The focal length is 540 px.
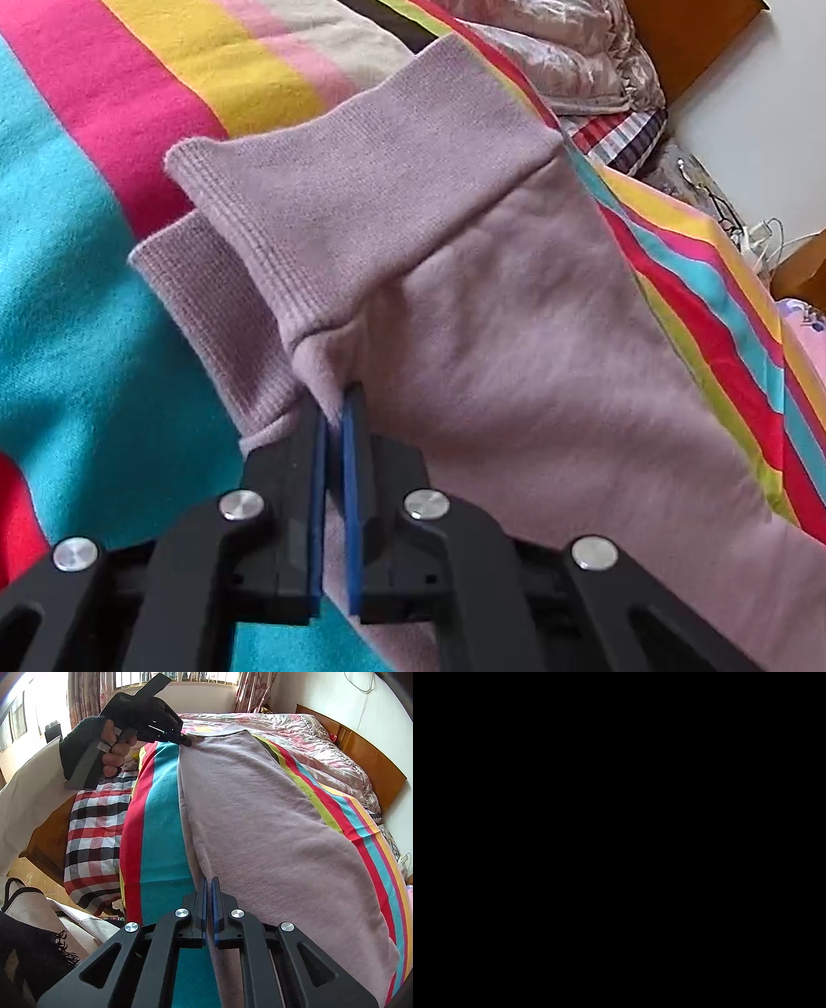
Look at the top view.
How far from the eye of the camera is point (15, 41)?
0.436ft

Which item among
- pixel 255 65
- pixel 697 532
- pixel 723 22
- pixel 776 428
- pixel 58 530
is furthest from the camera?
pixel 723 22

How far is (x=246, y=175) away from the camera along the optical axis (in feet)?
0.456

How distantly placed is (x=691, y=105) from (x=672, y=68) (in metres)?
0.131

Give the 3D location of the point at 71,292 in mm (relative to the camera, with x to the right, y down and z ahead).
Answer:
(-87, -9, 117)

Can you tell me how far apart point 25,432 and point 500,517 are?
13.2cm

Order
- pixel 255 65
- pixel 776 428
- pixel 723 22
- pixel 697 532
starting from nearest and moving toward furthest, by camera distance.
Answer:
pixel 255 65
pixel 697 532
pixel 776 428
pixel 723 22

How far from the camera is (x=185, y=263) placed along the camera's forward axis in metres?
0.130

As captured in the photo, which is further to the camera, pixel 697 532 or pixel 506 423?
pixel 697 532

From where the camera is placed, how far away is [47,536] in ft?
0.343

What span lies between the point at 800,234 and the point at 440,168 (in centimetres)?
168.1

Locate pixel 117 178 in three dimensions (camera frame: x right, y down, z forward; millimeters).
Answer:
(-84, -44, 131)

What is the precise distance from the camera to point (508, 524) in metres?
0.153

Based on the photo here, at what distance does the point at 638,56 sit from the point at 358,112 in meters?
1.349

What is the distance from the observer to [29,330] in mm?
109

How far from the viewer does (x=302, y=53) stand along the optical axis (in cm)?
19.5

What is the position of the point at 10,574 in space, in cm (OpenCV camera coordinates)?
(-10.4, 7.0, 10.5)

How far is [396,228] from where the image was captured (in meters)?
0.155

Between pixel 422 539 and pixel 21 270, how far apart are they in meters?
0.117

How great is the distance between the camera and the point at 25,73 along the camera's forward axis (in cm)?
13.0

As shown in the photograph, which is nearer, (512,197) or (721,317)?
(512,197)

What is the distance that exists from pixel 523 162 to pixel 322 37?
0.364 feet

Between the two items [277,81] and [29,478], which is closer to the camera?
[29,478]
